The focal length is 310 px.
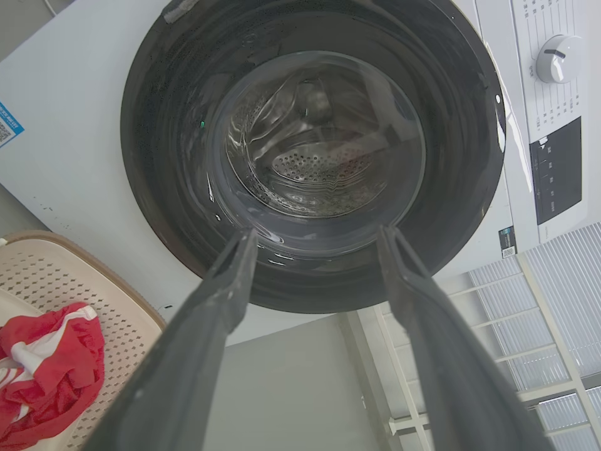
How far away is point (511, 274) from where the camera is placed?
1.644 meters

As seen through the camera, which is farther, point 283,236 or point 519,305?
point 519,305

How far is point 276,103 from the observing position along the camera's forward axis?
0.440 m

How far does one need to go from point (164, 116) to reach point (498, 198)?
1.647ft

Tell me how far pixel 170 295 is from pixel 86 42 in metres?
0.430

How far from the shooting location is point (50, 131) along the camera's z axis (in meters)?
0.434

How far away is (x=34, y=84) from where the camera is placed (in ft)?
1.304

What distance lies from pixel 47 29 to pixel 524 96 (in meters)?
0.608

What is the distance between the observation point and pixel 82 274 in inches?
18.41

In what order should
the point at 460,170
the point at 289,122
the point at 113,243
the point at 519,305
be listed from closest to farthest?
the point at 460,170 < the point at 289,122 < the point at 113,243 < the point at 519,305

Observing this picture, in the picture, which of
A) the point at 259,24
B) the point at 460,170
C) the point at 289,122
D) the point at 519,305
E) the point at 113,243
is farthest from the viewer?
the point at 519,305

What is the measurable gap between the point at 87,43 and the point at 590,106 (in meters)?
0.689

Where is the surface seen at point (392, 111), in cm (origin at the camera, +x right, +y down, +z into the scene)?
(12.6, -15.6, 40.7)

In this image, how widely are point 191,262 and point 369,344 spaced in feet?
5.986

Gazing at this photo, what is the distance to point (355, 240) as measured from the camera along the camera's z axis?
1.701 ft

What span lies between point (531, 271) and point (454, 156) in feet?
5.210

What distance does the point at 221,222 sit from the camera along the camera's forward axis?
481mm

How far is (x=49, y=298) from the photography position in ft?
1.595

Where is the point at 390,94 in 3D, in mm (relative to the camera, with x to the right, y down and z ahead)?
(117, -172, 390)

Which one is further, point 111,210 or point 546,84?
point 111,210

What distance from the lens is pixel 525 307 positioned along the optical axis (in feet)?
5.288

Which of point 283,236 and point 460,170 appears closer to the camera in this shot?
point 460,170

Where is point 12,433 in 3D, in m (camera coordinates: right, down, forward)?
(-0.341, 0.246, 0.367)
